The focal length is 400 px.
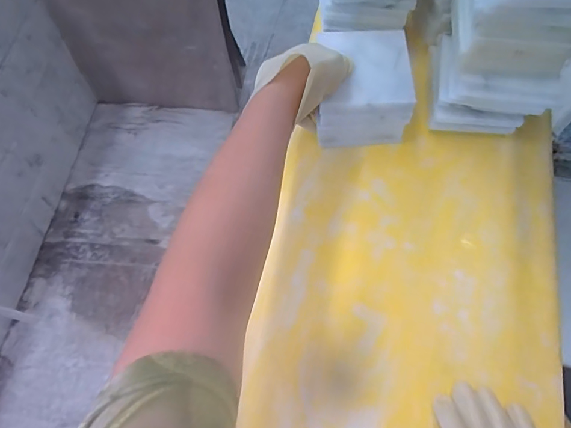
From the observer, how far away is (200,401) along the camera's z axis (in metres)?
0.18

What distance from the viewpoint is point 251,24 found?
1.67m

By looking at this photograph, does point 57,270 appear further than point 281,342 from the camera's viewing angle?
Yes

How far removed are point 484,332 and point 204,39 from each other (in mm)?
924

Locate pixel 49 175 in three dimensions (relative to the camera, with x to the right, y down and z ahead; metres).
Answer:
(-0.605, -0.098, 1.075)

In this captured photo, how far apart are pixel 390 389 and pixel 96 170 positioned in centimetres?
104.3

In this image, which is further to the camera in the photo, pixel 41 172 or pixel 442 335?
pixel 41 172

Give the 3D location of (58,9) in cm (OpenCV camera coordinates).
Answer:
(-54.2, -49.1, 99.8)

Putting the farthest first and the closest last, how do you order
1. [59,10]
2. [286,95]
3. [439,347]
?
[59,10]
[439,347]
[286,95]

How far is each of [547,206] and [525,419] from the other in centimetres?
22.5

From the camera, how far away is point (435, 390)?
0.37 metres

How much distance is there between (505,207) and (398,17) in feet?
0.86

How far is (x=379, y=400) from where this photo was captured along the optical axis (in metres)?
0.38

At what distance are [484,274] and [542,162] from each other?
16.0 centimetres

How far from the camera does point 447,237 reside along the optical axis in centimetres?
43.0

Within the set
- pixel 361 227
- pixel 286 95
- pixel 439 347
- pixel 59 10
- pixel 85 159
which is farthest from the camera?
pixel 85 159

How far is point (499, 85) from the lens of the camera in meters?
0.40

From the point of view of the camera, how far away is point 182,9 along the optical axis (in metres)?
0.96

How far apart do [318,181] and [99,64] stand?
93.5 cm

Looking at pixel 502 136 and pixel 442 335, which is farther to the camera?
pixel 502 136

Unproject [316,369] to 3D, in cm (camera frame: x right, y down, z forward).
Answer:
(3.2, 15.3, 39.0)

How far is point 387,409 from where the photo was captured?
0.37 m

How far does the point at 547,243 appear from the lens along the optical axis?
407mm
